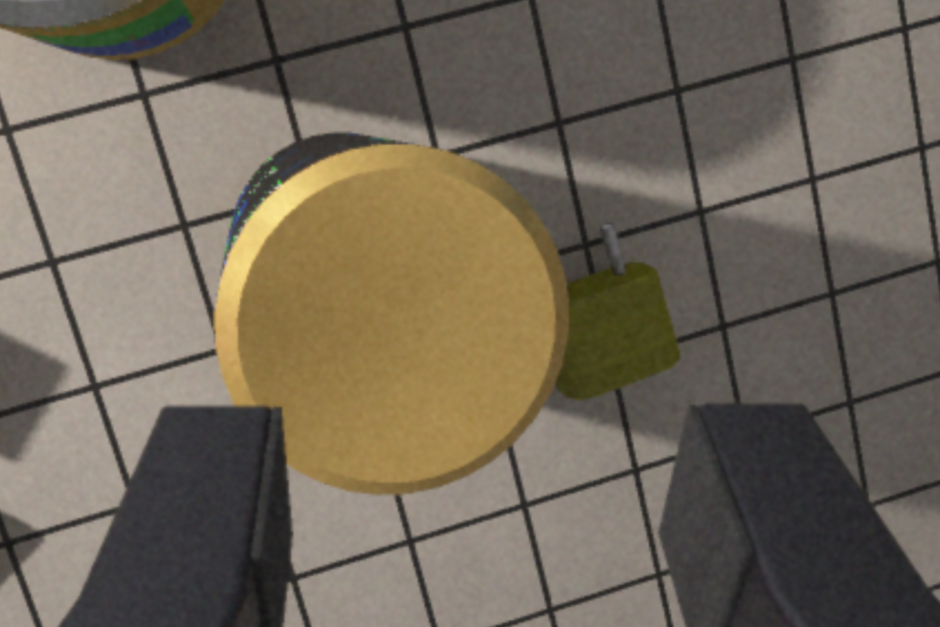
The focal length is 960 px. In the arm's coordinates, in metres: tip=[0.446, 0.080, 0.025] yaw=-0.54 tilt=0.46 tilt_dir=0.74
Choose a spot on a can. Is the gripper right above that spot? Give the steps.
Can: at (390, 312)
Where the gripper would land: (367, 295)
Error right in the picture ≈ 0.004 m
Error up in the picture ≈ -0.003 m
Picture right, in the arm's axes = (cos(yaw), sin(yaw)) = (cos(-0.54), sin(-0.54)) = (0.858, -0.514)
Picture up, in the arm's axes = (-sin(yaw), cos(yaw)) = (0.514, 0.858)
Move = error right × picture right + error up × picture up = 0.004 × (0.858, -0.514) + (-0.003) × (0.514, 0.858) = (0.002, -0.005) m
Target = tip + move = (0.446, 0.080) + (0.002, -0.005) = (0.448, 0.075) m
Length of the move = √(0.002² + (-0.005)²) = 0.005 m
Lined up (within 0.02 m)? 0.005 < 0.02, so yes
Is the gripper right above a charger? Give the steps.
Charger: at (616, 327)
Where the gripper would land: (367, 295)
Error right in the picture ≈ 0.086 m
Error up in the picture ≈ -0.030 m
Picture right, in the arm's axes = (cos(yaw), sin(yaw)) = (cos(-0.54), sin(-0.54)) = (0.858, -0.514)
Picture up, in the arm's axes = (-sin(yaw), cos(yaw)) = (0.514, 0.858)
Move = error right × picture right + error up × picture up = 0.086 × (0.858, -0.514) + (-0.030) × (0.514, 0.858) = (0.058, -0.070) m
Target = tip + move = (0.446, 0.080) + (0.058, -0.070) = (0.504, 0.010) m
Length of the move = √(0.058² + (-0.070)²) = 0.091 m
Lined up (within 0.02 m)? 0.091 ≥ 0.02, so no
